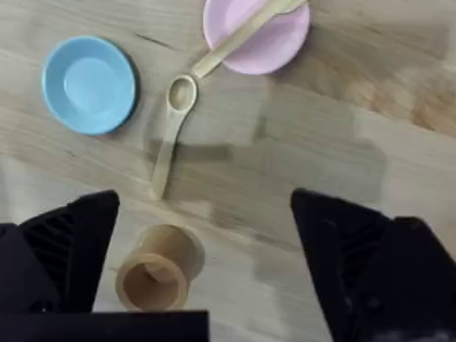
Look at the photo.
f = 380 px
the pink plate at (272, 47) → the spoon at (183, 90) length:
0.08 meters
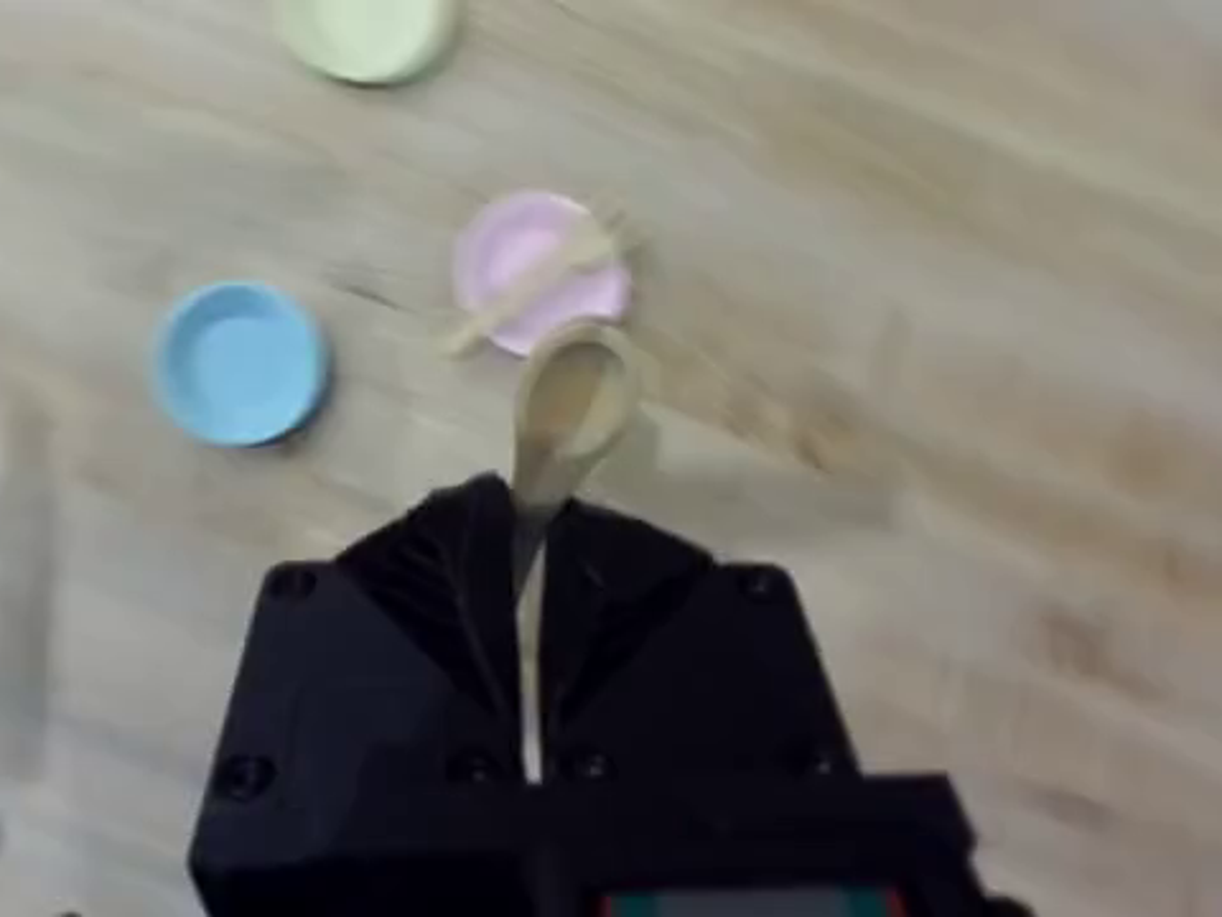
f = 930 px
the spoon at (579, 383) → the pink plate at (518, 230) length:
0.26 meters
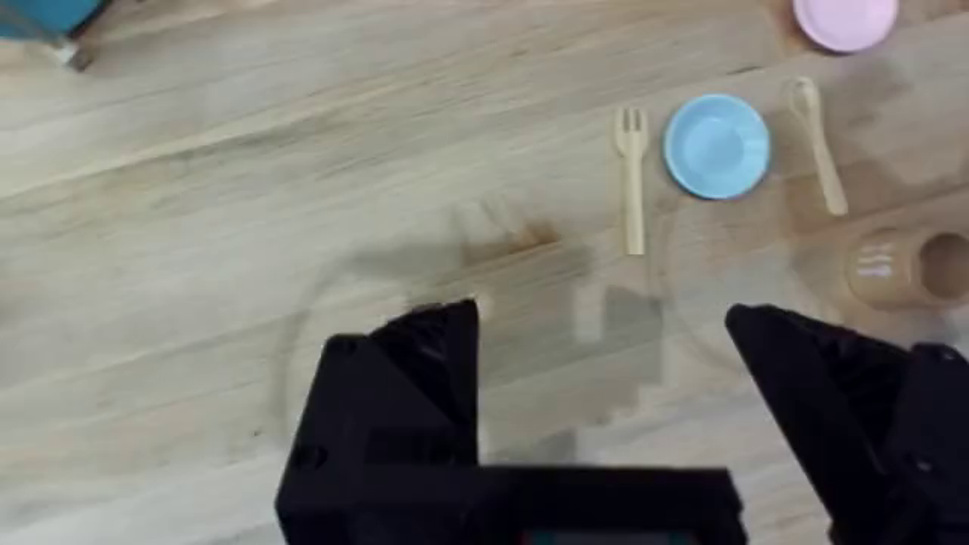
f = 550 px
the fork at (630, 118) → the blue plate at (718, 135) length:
0.07 meters
